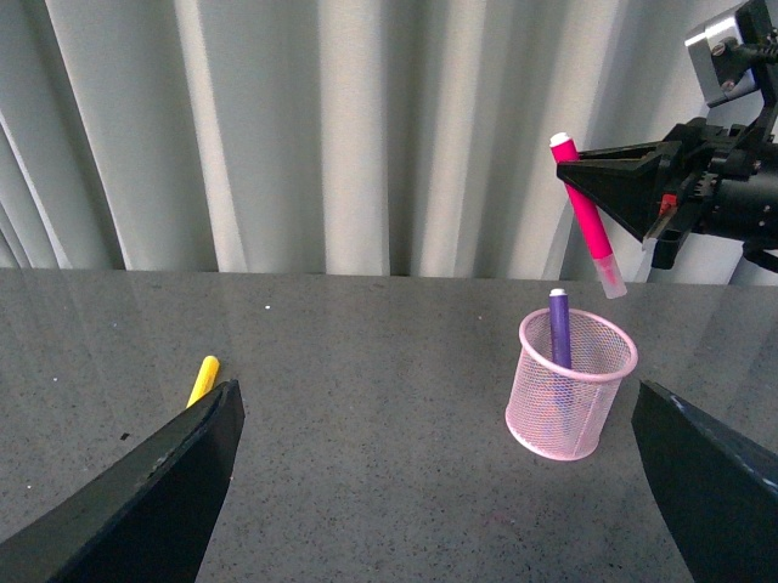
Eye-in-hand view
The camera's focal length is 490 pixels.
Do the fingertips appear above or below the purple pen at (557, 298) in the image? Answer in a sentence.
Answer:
The fingertips appear below the purple pen at (557, 298) in the image.
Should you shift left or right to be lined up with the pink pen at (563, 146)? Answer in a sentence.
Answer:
To center on the pink pen at (563, 146), the arm must translate right.
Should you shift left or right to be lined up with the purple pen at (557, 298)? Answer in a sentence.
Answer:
To center on the purple pen at (557, 298), the arm must translate right.
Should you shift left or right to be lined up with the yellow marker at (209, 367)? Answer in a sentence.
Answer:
To center on the yellow marker at (209, 367), the arm must translate left.
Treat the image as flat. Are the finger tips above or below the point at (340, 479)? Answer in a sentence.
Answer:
In the image, the finger tips are above the point at (340, 479).
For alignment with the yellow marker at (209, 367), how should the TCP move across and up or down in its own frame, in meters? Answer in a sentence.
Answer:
It's 0.182 meters to the left and 0.222 meters down in the gripper's frame.
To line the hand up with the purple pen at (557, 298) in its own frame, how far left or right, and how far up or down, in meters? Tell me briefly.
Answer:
Move 0.130 meters to the right and 0.129 meters down.
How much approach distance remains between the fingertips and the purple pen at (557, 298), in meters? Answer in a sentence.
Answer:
The forward offset of the purple pen at (557, 298) from the gripper's fingertips along the approach axis is 0.267 meters.
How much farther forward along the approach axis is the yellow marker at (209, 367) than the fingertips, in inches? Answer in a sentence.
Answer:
Measured along the approach axis, the fingertips are short of the yellow marker at (209, 367) by 11.6 inches.
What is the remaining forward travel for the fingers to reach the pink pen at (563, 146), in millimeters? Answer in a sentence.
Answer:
To be level with the pink pen at (563, 146), the gripper must still advance 233 millimeters.
